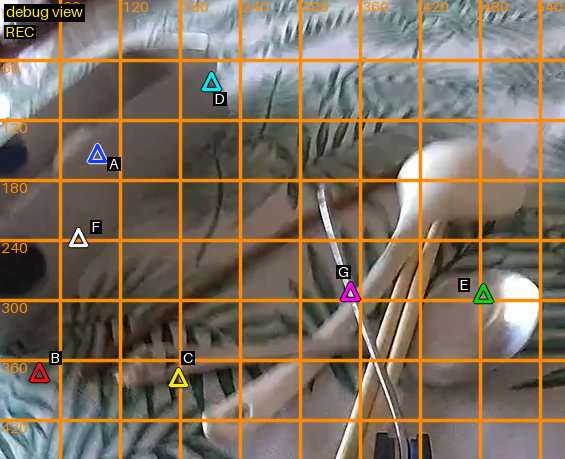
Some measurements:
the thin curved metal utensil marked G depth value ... 6.9 inches
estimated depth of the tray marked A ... 9.1 inches
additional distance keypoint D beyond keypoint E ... 4.9 inches
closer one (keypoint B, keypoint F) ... keypoint B
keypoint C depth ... 6.9 inches
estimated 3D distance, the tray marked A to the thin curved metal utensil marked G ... 5.9 inches
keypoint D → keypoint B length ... 7.2 inches
